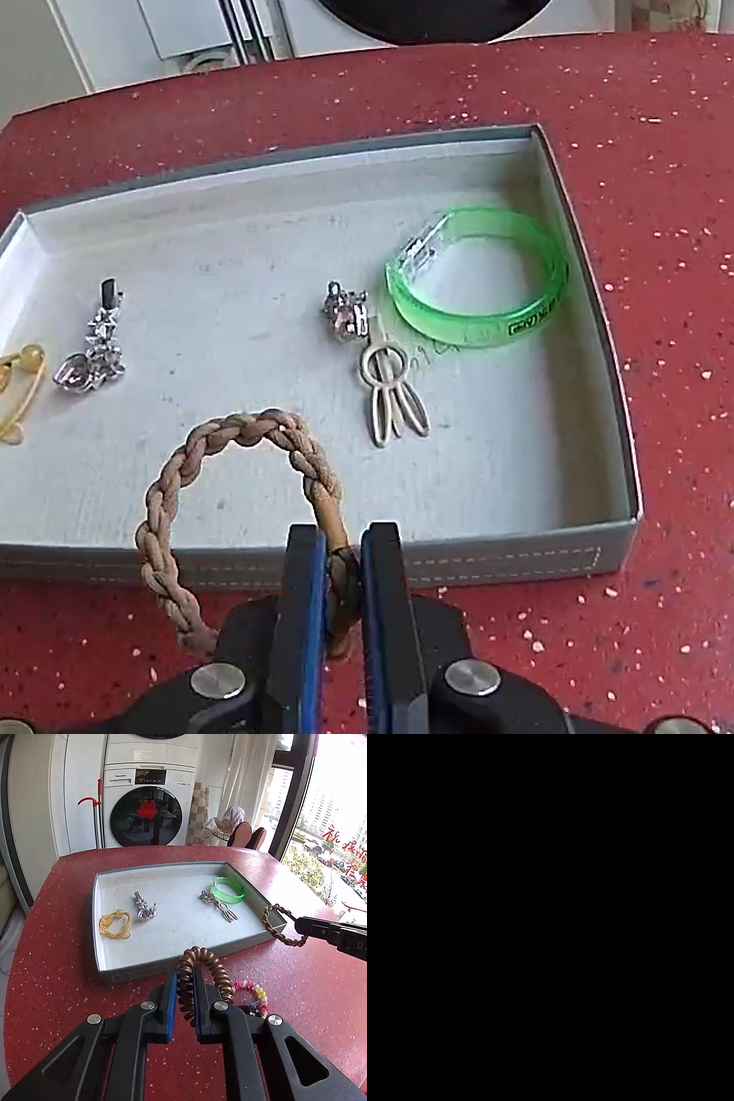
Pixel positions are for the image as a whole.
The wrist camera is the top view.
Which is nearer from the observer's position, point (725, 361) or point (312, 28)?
point (725, 361)

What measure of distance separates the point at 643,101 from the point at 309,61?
24.5 centimetres

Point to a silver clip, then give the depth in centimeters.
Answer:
(94, 350), 29.7 centimeters

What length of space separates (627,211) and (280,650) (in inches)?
11.49

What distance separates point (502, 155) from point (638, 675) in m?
0.242

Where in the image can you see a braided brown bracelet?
(233, 505)

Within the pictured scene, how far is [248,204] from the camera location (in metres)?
0.347

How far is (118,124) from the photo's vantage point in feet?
1.562

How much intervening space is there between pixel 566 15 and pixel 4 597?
1233 millimetres

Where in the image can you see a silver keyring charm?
[378, 361]

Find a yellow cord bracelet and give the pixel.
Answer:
(4, 389)

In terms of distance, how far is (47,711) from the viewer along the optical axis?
20.2 cm

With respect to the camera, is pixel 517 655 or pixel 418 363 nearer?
pixel 517 655

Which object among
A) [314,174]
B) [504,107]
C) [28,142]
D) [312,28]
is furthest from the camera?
[312,28]

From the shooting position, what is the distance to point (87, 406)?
28.6 cm

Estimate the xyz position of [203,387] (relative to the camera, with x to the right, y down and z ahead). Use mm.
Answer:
(-68, 8, 280)

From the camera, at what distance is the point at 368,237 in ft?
1.061

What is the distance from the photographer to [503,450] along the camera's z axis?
0.237m

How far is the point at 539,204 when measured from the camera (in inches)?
12.42

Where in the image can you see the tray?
(623,505)

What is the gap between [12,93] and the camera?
3.071 feet

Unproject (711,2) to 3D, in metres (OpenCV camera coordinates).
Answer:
(0.520, -0.543, 0.826)

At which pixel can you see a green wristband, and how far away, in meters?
(484,283), 0.289 meters
